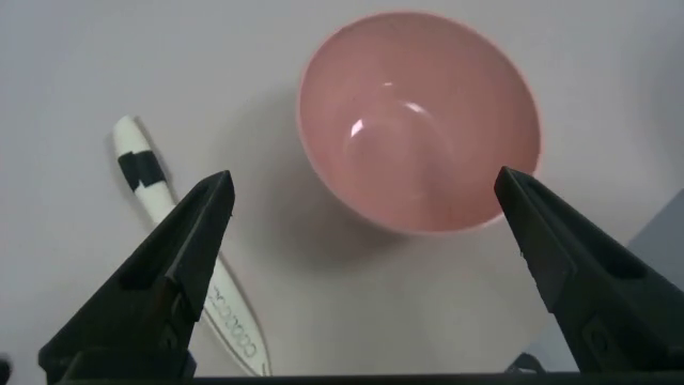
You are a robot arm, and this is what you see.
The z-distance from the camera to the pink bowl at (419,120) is 27.4 cm.
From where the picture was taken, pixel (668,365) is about 6.2 cm away.
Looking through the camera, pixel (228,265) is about 24.1 cm away.
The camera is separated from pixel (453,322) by 24.6 cm.
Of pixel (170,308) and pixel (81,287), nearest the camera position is pixel (170,308).
